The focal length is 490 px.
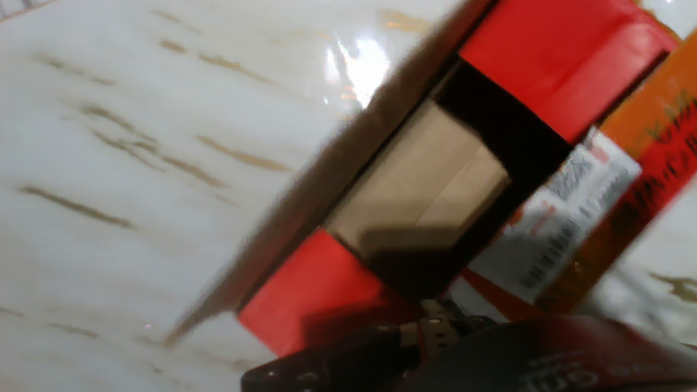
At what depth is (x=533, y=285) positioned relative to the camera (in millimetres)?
226

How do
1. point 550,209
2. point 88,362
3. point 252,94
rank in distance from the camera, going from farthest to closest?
point 88,362, point 252,94, point 550,209

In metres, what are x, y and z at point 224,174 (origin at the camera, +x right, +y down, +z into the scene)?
(-0.098, -0.017, 0.368)

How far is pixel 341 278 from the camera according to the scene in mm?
229

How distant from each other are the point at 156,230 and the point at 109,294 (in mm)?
63

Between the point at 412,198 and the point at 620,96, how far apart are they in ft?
0.560

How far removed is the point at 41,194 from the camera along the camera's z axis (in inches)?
14.67

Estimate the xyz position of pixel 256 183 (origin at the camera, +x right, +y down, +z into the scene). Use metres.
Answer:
(-0.074, -0.011, 0.369)

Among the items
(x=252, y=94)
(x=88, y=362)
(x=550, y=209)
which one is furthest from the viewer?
(x=88, y=362)

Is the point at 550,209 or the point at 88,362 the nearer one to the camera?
the point at 550,209

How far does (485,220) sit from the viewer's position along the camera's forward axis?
14.36 inches

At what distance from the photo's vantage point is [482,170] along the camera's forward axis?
360 mm

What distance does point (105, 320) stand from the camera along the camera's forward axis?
38.4cm

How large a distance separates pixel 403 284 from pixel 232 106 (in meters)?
0.184

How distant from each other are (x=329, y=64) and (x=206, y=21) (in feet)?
0.306

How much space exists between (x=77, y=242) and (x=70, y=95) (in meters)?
0.110

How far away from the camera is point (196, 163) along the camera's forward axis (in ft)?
1.207

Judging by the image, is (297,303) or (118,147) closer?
(297,303)

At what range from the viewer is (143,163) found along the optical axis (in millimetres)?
369

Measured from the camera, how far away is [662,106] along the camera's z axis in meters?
0.207

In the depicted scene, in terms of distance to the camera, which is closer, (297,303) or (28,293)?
(297,303)

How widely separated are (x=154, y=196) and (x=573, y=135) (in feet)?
0.956

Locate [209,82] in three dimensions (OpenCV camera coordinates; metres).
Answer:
(-0.106, -0.085, 0.361)
